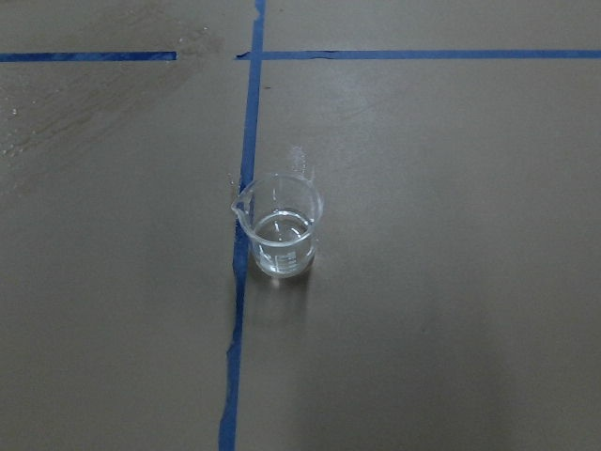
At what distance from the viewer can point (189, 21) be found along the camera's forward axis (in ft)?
1.326

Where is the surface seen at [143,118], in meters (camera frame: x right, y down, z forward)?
(-0.130, -0.086, 0.356)

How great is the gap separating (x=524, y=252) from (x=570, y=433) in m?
0.116

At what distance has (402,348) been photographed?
279 millimetres

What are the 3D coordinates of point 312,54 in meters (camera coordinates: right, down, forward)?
(0.009, -0.150, 0.385)

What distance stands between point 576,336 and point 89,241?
337 mm

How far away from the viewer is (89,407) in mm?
264

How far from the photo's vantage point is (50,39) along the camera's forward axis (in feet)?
1.297

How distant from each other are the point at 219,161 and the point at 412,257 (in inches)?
6.43

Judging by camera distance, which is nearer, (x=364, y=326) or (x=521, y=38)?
(x=364, y=326)

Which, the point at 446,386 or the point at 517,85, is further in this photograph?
the point at 517,85

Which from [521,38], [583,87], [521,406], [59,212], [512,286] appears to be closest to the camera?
[521,406]

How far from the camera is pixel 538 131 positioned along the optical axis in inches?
13.75

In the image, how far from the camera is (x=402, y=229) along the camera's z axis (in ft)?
1.029

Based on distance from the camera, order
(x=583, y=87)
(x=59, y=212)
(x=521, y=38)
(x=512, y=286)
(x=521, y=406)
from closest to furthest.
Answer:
(x=521, y=406), (x=512, y=286), (x=59, y=212), (x=583, y=87), (x=521, y=38)

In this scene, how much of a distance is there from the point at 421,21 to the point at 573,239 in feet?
0.770

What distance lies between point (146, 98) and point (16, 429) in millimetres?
256

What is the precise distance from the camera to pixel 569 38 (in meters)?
0.392

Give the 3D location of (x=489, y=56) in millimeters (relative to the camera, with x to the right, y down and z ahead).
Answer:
(166, -148, 383)

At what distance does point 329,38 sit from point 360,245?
0.204 meters

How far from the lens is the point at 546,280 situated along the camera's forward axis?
29.7cm

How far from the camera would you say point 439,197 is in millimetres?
324

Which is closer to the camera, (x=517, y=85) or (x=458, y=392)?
(x=458, y=392)
